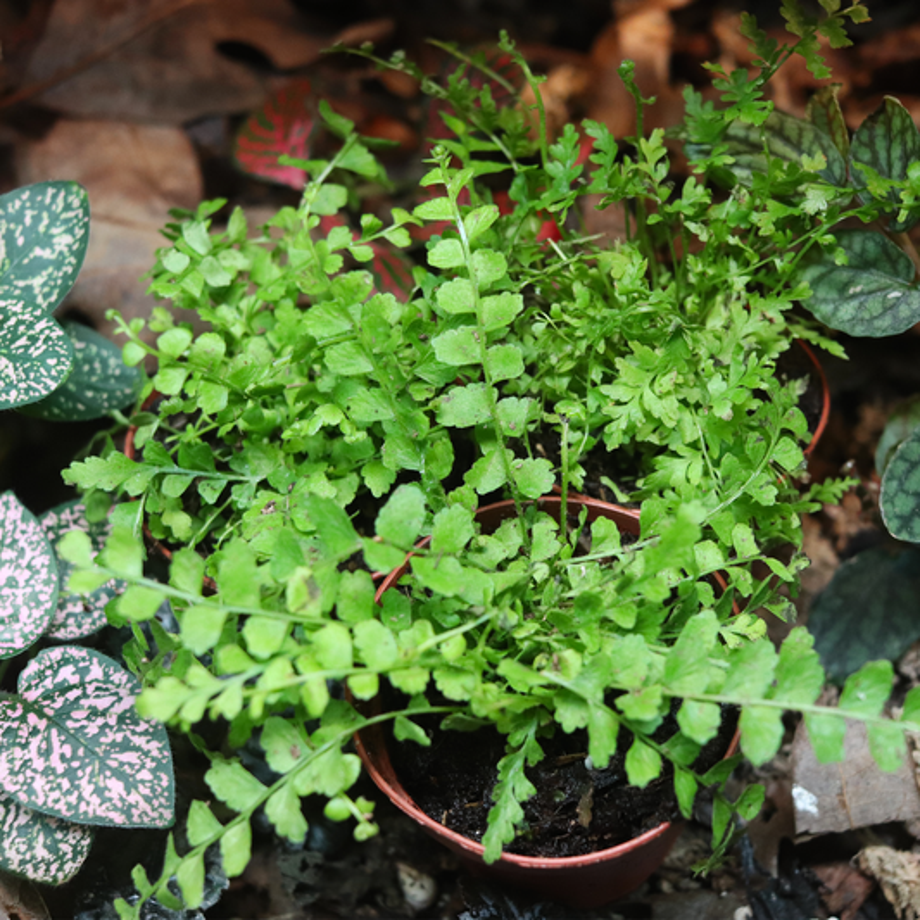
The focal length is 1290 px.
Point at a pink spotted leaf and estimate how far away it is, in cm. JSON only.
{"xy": [68, 603], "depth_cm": 32.8}
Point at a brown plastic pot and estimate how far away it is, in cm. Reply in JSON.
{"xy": [532, 869], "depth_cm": 27.3}
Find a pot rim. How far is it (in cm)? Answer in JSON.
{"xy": [437, 825], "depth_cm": 27.0}
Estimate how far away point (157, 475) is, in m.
0.303
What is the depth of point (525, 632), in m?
0.256
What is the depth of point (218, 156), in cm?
43.4
